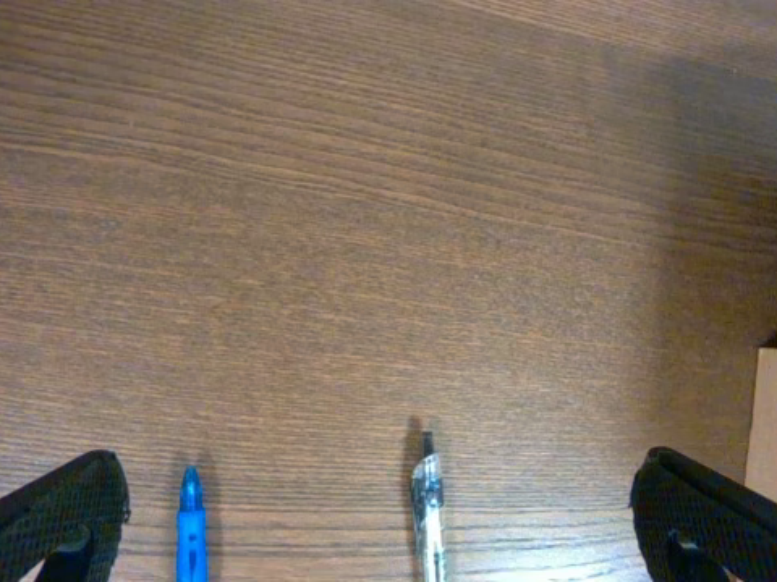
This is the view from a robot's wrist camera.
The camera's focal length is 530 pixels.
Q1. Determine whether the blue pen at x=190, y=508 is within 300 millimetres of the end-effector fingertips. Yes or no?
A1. Yes.

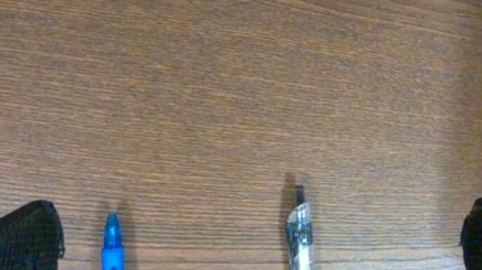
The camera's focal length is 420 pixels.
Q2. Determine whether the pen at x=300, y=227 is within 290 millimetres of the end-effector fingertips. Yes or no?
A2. Yes.

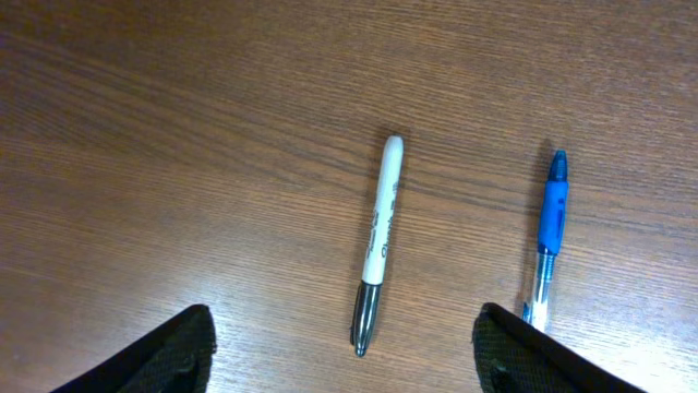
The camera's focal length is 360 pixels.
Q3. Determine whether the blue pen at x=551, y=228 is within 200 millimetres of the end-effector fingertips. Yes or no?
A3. Yes.

